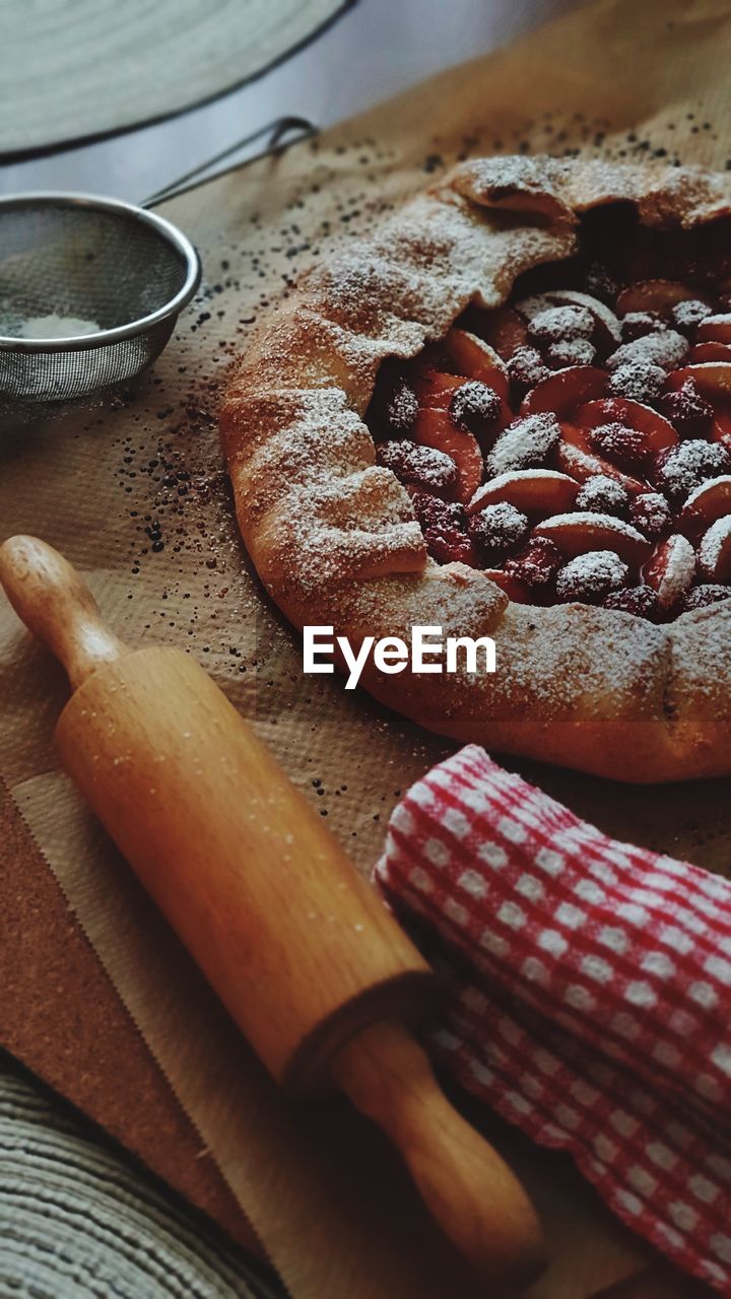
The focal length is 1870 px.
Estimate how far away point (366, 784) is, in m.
0.646
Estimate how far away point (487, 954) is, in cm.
56.4
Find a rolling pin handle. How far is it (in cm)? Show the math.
Position in the image: (444, 1153)
Edge pixels: (357, 1033), (532, 1277)
Apparent size = √((532 - 357)² + (1277 - 1033)²) = 300 px
Actual size ≈ 8.5 cm
Depth = focal length × actual size / apparent size = 1870 × 8.5 / 300 = 53.0 cm
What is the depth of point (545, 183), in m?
0.784
